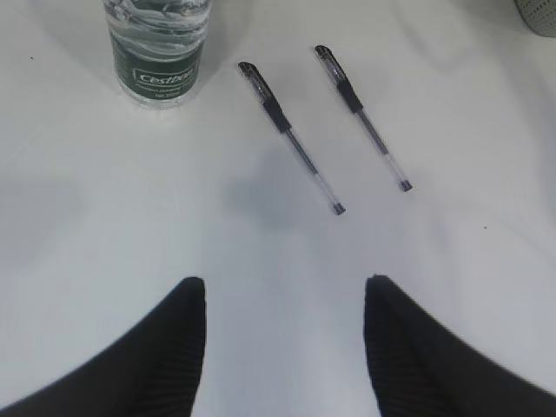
Horizontally, the bottle located at (157, 35) is offset from the gripper to the left.
Measured along the approach axis, the fingertips are short of the bottle located at (157, 35) by 6 inches.
